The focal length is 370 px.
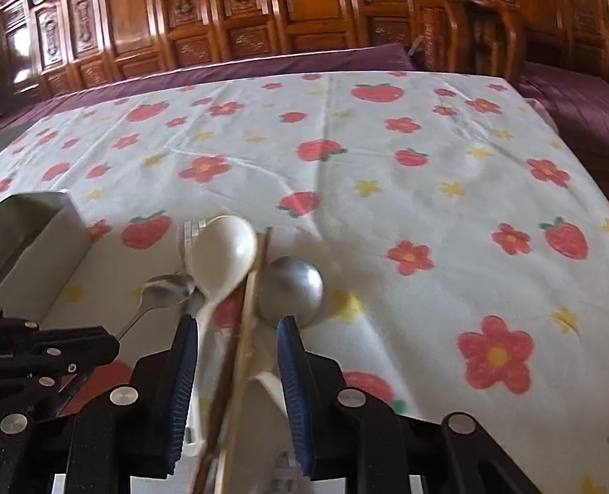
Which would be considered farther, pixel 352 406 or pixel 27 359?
pixel 27 359

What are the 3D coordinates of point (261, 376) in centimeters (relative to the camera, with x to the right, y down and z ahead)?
(-2.3, 7.6, 20.4)

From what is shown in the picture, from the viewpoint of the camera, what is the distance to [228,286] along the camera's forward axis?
0.795 feet

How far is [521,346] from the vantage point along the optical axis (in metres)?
0.201

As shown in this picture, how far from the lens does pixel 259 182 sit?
13.87 inches

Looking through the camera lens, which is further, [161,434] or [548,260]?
[548,260]

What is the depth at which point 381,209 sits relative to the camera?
0.308 metres

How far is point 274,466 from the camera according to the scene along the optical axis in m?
0.165

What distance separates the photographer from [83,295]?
0.260 metres

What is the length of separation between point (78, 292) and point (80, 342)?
127mm

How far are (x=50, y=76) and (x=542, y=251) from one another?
183.7 centimetres

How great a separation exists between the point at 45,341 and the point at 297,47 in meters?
1.216

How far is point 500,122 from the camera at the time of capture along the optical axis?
415mm

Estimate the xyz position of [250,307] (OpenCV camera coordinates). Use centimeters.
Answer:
(-3.4, 3.8, 22.9)

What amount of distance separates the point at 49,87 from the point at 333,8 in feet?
4.266

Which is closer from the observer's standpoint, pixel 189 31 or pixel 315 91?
pixel 315 91

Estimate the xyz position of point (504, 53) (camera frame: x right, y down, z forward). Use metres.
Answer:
(0.447, -0.396, 0.618)

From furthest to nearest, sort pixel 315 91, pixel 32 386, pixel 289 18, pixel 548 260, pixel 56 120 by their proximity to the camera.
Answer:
pixel 289 18 > pixel 56 120 > pixel 315 91 > pixel 548 260 > pixel 32 386

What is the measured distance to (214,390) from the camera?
0.199 m

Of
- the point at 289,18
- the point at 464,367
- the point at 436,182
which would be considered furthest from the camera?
the point at 289,18

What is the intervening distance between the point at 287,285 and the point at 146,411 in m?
0.172

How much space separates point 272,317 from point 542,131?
0.429m

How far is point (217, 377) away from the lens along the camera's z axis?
20.6 centimetres
